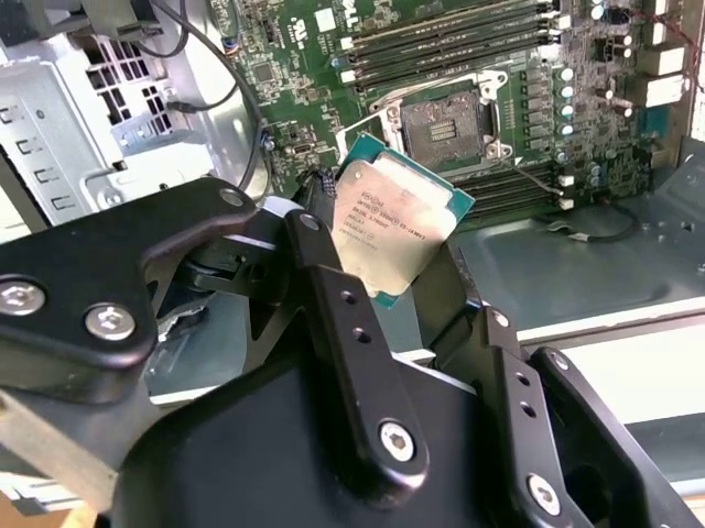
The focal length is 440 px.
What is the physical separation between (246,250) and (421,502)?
0.216 feet

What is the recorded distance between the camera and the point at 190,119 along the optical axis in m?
0.35

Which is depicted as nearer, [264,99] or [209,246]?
[209,246]

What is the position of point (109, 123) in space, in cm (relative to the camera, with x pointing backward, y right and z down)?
(-26.2, -14.6, -8.3)

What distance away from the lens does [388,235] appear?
0.505ft

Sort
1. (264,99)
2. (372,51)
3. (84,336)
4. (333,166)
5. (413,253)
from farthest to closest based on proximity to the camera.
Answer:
(333,166) → (264,99) → (372,51) → (413,253) → (84,336)

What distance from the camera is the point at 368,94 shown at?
325mm

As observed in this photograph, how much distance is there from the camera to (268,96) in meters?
0.33

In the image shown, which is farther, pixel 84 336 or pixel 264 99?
pixel 264 99

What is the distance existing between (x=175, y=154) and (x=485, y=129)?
22.5 cm

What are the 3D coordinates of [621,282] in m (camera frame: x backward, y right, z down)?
(-0.277, 0.173, 0.014)

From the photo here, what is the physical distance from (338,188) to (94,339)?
0.10 meters

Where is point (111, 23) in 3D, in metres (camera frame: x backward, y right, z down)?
(-0.236, -0.131, -0.130)

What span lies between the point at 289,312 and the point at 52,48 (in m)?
0.24

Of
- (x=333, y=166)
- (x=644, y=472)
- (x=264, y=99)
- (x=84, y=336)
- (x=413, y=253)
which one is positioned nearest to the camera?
(x=84, y=336)

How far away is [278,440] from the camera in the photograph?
64mm

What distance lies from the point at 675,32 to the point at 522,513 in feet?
1.14

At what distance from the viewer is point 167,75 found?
33.3 cm

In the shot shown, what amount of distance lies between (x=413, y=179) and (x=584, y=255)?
0.745 ft

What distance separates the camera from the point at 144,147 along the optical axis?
27.5 cm

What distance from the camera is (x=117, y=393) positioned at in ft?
0.21

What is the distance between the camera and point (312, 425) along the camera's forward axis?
0.07 m

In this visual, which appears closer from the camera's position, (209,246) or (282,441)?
(282,441)
